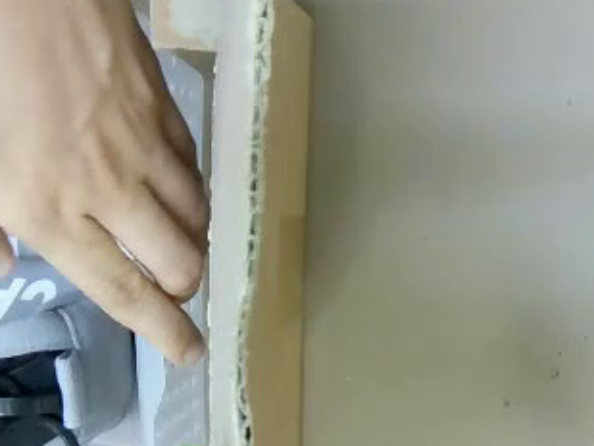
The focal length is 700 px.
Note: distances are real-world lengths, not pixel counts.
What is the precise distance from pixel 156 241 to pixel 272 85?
0.297 feet

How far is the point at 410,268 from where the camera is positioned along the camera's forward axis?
0.305 m

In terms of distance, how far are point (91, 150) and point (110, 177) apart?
0.41 inches

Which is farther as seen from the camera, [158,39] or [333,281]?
[333,281]

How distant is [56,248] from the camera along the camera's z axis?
210mm

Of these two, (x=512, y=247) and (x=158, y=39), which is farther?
(x=512, y=247)

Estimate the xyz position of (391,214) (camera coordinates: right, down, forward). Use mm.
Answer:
(42, -4, 307)

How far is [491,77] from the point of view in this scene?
293 mm

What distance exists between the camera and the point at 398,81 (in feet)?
0.997

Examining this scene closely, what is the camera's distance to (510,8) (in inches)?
11.38

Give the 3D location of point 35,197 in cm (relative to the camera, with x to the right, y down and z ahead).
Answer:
(-7.9, -0.8, 20.1)

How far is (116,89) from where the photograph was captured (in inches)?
7.89

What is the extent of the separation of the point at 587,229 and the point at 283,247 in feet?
0.432

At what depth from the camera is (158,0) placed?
0.215 meters

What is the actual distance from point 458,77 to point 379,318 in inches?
4.46

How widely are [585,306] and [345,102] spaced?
0.462ft

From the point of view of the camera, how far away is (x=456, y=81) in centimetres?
29.7

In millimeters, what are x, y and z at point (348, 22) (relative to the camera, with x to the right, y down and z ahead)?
(22, -92, 309)

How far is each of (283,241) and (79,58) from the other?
0.422 feet

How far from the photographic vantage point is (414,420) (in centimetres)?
30.7
